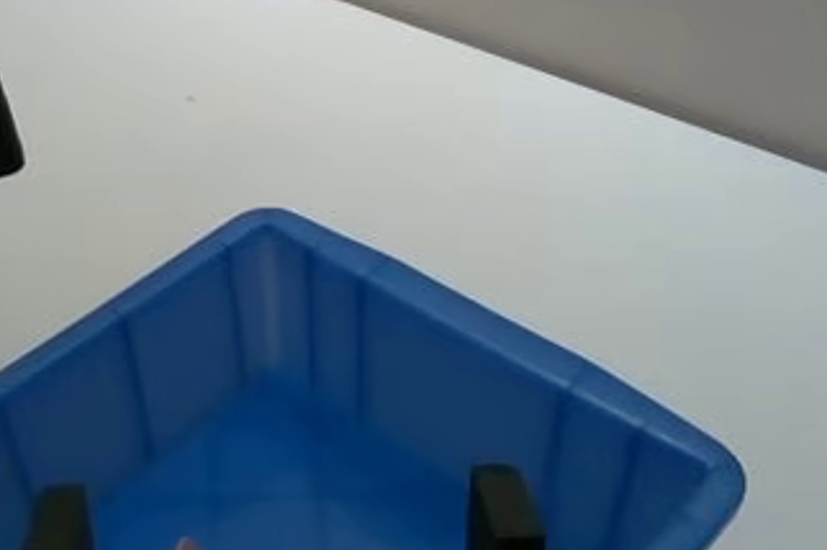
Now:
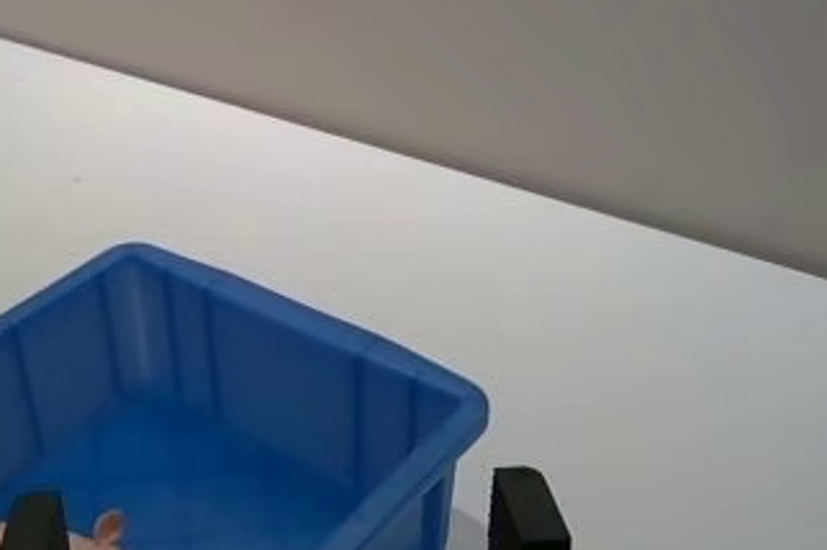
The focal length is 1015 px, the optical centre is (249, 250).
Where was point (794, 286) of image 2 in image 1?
out of view
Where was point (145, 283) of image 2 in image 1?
[281, 258]
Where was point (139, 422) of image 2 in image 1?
[268, 422]
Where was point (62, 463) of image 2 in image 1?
[176, 471]
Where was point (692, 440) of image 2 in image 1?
out of view
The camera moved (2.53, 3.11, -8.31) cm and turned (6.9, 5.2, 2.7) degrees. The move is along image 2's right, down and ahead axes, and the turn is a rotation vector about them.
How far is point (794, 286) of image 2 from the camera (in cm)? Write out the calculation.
In image 1: out of view, so can't triangulate
Depth by eye ≈ 50.2 cm
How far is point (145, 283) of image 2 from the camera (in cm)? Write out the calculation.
In image 1: (281, 258)
Lens distortion: small
Corrected for the turn = (281, 258) rotated by (-6.9, -5.2, -2.7) degrees = (192, 382)
Disparity in y = 382 - 283 = 99 px
Pixels from centre = 382 - 250 = 132 px
Depth = (focal length * move down - pixels from centre * move ahead) / disparity = (1015 * 3.11 - 132 * (-8.31)) / 99 = (3156.65 - (-1096.92)) / 99 = 4253.57 / 99 = 43.0 cm
